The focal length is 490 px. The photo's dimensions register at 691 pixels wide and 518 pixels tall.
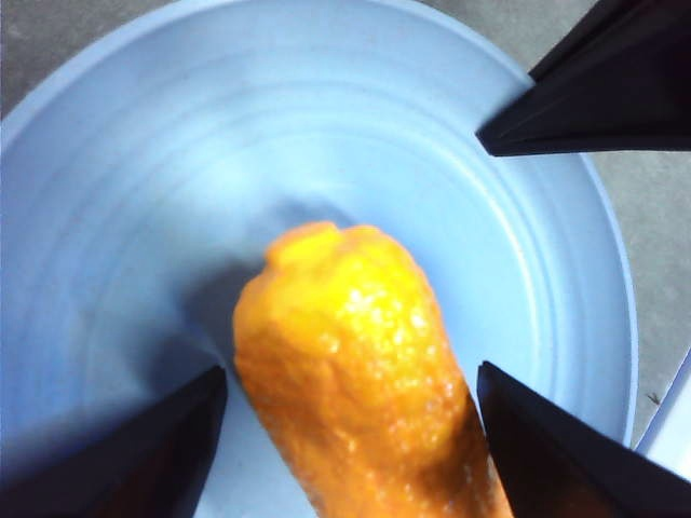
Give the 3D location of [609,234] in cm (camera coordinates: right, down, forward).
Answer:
(10.4, -1.0, 20.1)

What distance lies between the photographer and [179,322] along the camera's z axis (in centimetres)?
14.3

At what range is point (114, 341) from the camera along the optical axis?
13.1cm

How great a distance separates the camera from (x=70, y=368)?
122 mm

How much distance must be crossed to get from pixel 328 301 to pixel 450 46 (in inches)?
3.91

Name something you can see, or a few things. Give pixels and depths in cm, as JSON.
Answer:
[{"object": "corn", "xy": [356, 367], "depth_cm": 10.6}]

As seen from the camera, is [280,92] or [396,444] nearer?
[396,444]

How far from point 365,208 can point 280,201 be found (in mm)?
30

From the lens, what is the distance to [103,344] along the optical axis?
0.13 meters

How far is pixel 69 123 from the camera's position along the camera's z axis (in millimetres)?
112

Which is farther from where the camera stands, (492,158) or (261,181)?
(492,158)

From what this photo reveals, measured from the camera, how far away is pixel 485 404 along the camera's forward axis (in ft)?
0.38

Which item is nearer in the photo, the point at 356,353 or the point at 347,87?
the point at 356,353

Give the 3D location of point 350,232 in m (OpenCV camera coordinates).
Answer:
(-0.001, -0.007, 0.124)

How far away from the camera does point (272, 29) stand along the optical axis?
0.424ft

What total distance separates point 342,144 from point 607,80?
7.7 centimetres

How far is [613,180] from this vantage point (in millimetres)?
312

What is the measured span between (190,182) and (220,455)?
0.08 m
